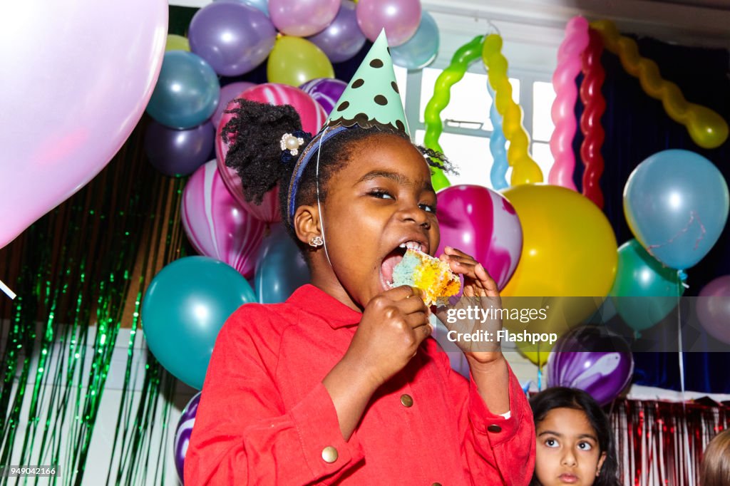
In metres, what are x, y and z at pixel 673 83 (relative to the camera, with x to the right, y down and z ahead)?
(1.66, -0.86, 3.96)

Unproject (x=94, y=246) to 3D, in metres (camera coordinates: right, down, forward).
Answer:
(-1.23, 0.02, 3.33)

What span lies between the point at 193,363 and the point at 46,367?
102 centimetres

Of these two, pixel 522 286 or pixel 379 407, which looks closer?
pixel 379 407

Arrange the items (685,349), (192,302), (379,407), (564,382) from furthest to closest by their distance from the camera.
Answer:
(685,349) → (564,382) → (192,302) → (379,407)

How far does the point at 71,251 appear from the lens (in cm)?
328

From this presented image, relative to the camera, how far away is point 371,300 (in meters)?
1.04

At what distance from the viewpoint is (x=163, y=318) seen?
2.40 m

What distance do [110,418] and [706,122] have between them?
3253 millimetres

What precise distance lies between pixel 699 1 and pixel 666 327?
2001 millimetres

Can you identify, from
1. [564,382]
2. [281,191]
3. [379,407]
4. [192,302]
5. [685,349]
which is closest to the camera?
[379,407]

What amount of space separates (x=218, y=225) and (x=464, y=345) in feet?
5.73

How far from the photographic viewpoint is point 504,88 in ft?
11.9

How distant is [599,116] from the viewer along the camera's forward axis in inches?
150

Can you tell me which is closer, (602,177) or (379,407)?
(379,407)

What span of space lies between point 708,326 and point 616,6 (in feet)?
6.35

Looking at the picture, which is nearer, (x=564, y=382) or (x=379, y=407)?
(x=379, y=407)

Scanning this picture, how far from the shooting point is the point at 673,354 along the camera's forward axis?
362 centimetres

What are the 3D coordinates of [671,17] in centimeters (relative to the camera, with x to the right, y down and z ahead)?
(176, -129, 421)

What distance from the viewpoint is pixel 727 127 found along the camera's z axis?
3.85 m

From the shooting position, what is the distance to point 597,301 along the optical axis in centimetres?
288

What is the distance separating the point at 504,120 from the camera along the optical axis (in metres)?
3.57

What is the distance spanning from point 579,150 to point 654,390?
1327 mm
